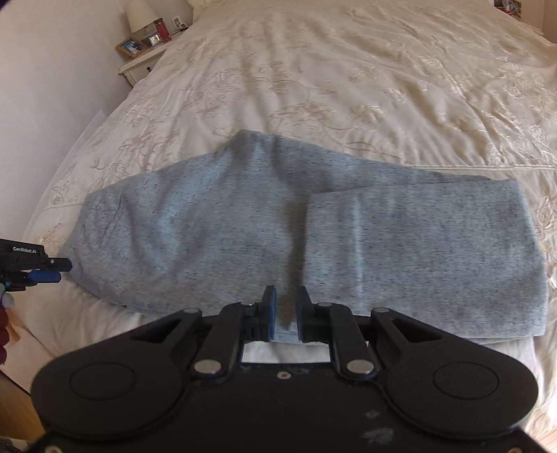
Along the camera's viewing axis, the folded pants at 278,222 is 26 cm out.
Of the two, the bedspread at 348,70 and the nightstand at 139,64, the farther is the nightstand.
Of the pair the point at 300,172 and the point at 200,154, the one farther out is the point at 200,154.
